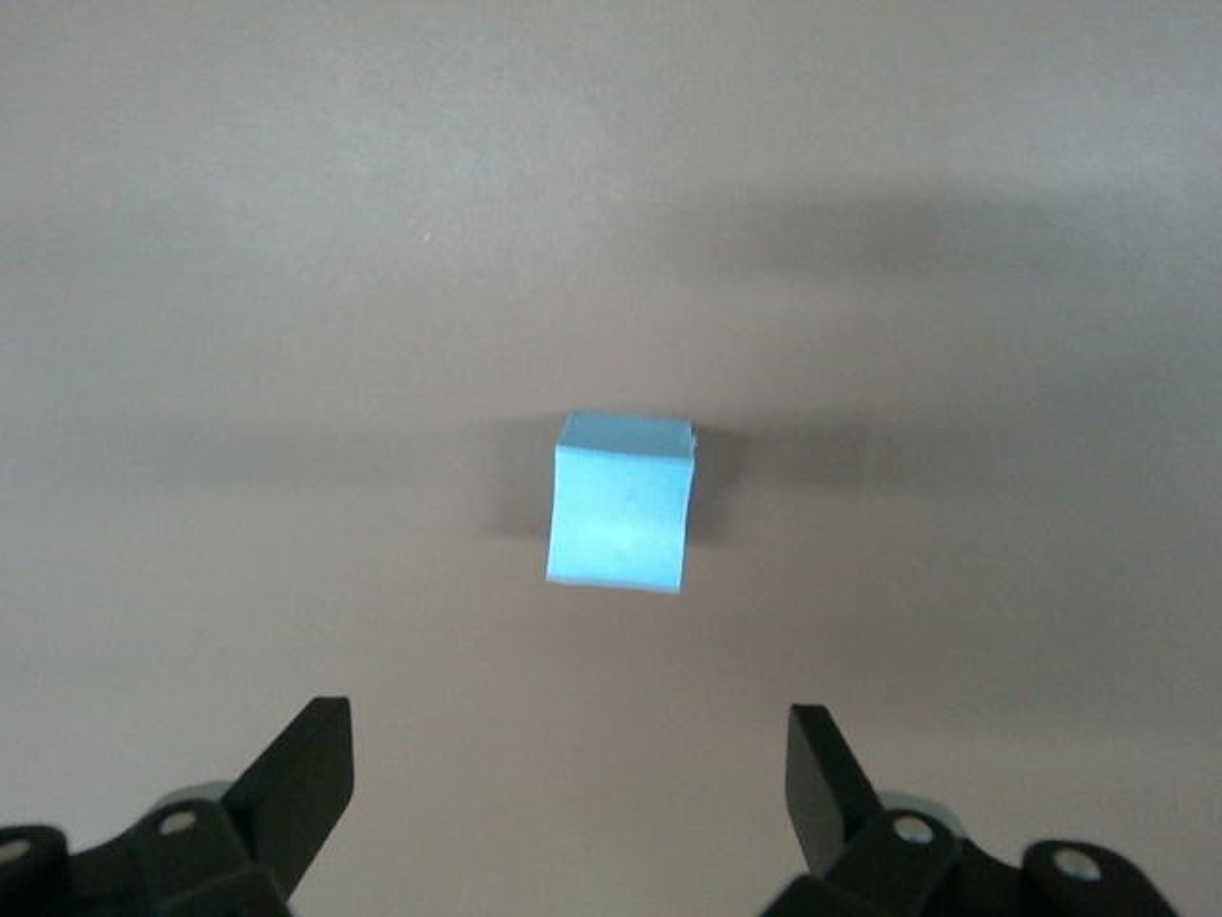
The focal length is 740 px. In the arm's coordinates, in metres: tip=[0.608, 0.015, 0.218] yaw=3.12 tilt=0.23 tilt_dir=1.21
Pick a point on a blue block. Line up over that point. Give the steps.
Blue block: pixel (621, 509)
Going straight down, the gripper lands at: (621, 502)
Gap right in the image: about 0.000 m
Gap up in the image: about -0.003 m
Image right, in the arm's axes = (cos(yaw), sin(yaw)) = (cos(3.12), sin(3.12)) = (-1.000, 0.022)
Image up, in the arm's axes = (-sin(yaw), cos(yaw)) = (-0.022, -1.000)
Move = gap right * image right + gap up * image up = 0.000 * (-1.000, 0.022) + (-0.003) * (-0.022, -1.000) = (0.000, 0.003) m
New position = tip + move = (0.608, 0.015) + (0.000, 0.003) = (0.608, 0.018) m
Distance to move = sqrt(0.000^2 + 0.003^2) = 0.003 m
Lined up already (within 0.02 m)? 0.003 < 0.02, so yes
